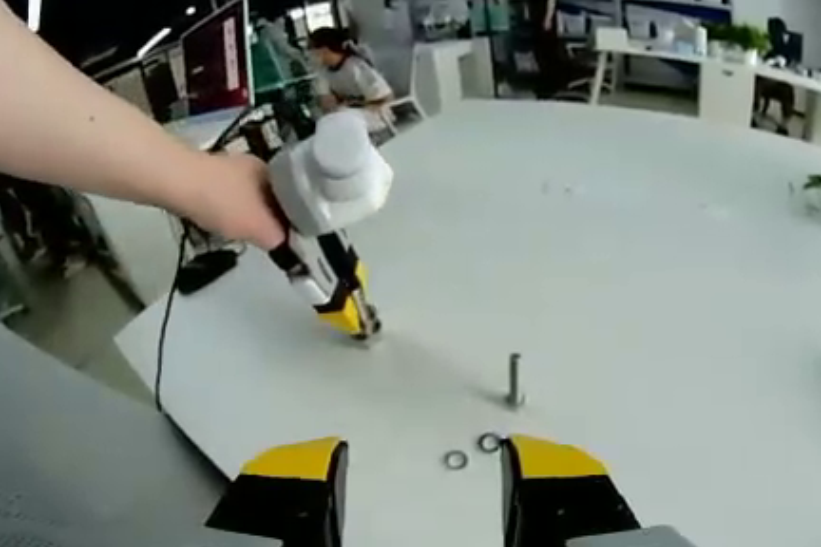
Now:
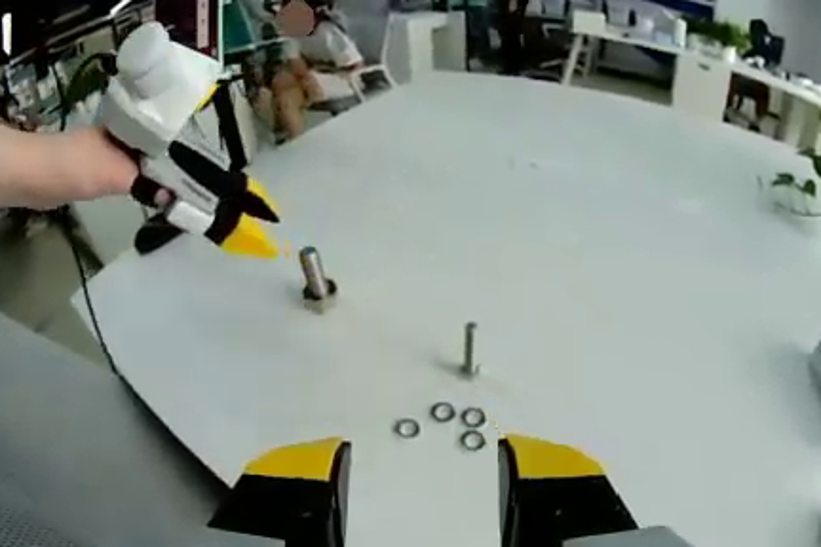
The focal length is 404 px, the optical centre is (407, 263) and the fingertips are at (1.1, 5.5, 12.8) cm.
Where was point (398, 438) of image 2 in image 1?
[446, 470]
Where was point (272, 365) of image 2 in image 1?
[319, 400]
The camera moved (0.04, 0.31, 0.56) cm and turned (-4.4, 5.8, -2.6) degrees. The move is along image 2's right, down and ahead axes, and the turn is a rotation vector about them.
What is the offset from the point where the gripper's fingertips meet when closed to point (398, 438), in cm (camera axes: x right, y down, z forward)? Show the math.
Match in image 1: (446, 470)
Lens distortion: too large to triangulate
Depth ≈ 27.4 cm
Right of the camera ≈ -0.7 cm
Down from the camera ≈ 12.8 cm
Offset = (right, down, depth) − fingertips = (-0.7, 12.8, 27.4) − (1.1, 5.5, 12.8) = (-1.8, 7.3, 14.6) cm
Would the fingertips close on that exact spot? no
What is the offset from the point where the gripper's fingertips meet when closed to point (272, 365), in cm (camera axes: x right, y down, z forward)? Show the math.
Match in image 1: (319, 400)
Lens distortion: small
With the camera's turn undone = (319, 400) rotated by (4.4, -5.8, 2.6) degrees = (272, 364)
Shift in y = 364 − 365 = -1 px, too small to triangulate
Depth ≈ 33.5 cm
Right of the camera ≈ -11.9 cm
Down from the camera ≈ 9.0 cm
Offset = (right, down, depth) − fingertips = (-11.9, 9.0, 33.5) − (1.1, 5.5, 12.8) = (-13.0, 3.5, 20.7) cm
Would the fingertips close on that exact spot? no
